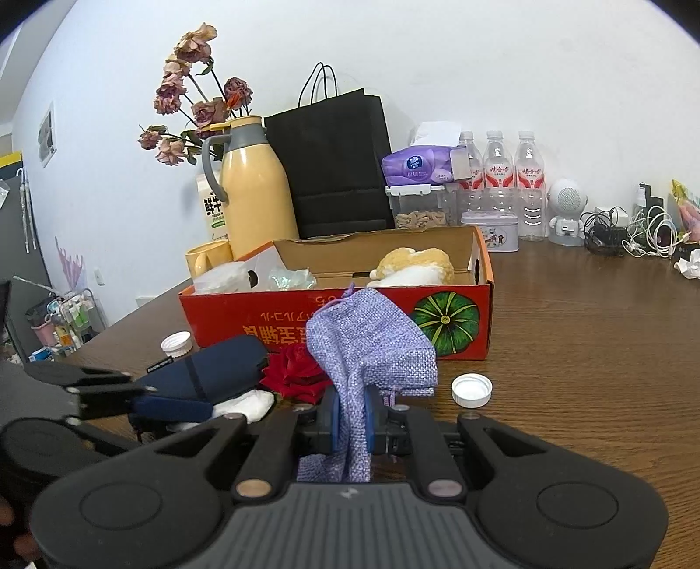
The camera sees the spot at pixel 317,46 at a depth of 0.57 meters.
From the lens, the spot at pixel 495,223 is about 0.52 meters away.
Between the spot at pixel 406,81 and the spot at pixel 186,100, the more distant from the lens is the spot at pixel 186,100.
